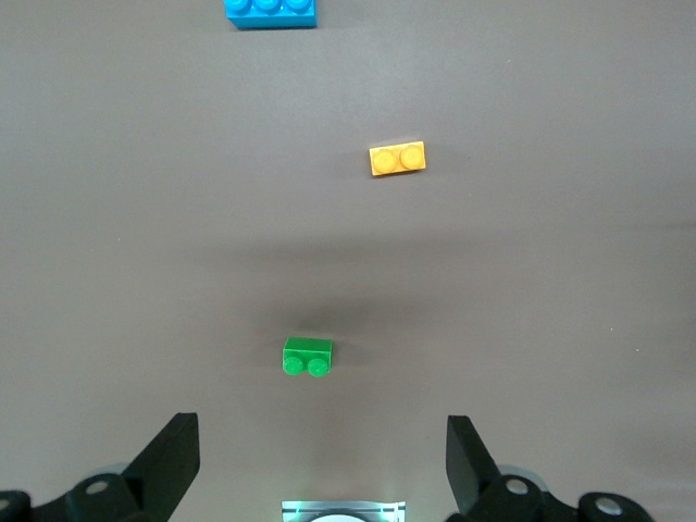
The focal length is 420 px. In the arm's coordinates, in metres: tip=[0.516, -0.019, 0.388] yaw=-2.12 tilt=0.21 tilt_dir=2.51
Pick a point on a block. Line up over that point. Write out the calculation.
Block: at (405, 157)
Spot straight below the gripper: (347, 224)
Offset right in the image ≈ 0.068 m
Offset up in the image ≈ 0.085 m
Image right, in the arm's axes = (cos(yaw), sin(yaw)) = (cos(-2.12), sin(-2.12)) = (-0.522, -0.853)
Image up, in the arm's axes = (-sin(yaw), cos(yaw)) = (0.853, -0.522)
Move = offset right × image right + offset up × image up = 0.068 × (-0.522, -0.853) + 0.085 × (0.853, -0.522) = (0.037, -0.102) m
New position = tip + move = (0.516, -0.019) + (0.037, -0.102) = (0.553, -0.121) m
Length of the move = √(0.037² + (-0.102)²) = 0.109 m
Lined up before moving (within 0.02 m)? 0.109 ≥ 0.02, so no
